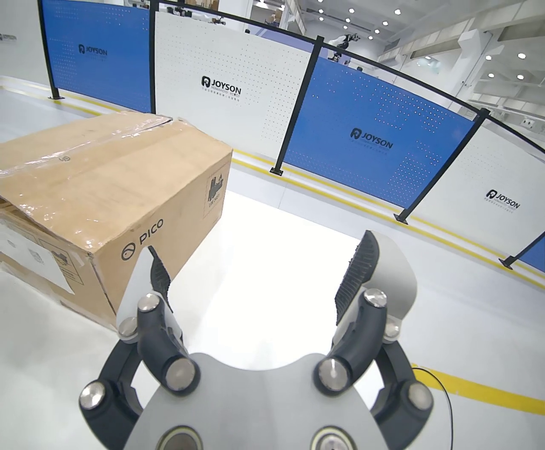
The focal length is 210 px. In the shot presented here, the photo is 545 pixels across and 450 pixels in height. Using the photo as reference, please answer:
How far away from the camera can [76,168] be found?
225 millimetres

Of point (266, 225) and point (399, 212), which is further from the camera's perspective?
point (399, 212)

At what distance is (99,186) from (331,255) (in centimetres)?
43.9

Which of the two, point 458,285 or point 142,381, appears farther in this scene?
point 458,285

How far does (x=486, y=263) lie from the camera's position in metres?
2.01

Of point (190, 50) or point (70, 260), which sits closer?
point (70, 260)

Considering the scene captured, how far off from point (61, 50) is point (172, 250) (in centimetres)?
321.4

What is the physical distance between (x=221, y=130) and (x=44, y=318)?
2.24 m

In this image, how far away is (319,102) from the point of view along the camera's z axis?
1816 mm

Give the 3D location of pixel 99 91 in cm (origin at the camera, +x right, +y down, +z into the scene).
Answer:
(-182.8, -148.1, 212.4)

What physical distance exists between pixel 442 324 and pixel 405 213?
50.39 inches

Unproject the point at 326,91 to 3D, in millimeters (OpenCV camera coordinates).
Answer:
(522, -1183, 1753)

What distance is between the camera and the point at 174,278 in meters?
0.34

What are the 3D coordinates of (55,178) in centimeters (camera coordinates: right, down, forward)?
(-22.2, -5.1, 20.6)

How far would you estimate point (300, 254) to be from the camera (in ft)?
1.52

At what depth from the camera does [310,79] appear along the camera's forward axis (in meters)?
1.73

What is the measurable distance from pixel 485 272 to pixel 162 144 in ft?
9.24

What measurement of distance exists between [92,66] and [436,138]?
343.3 centimetres

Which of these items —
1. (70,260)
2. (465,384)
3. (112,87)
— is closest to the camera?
(70,260)

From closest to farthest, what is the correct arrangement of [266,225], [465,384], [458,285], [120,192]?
[120,192] < [266,225] < [465,384] < [458,285]

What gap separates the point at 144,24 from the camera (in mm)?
1662

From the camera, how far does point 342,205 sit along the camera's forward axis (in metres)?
2.08

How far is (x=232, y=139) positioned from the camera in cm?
221.2
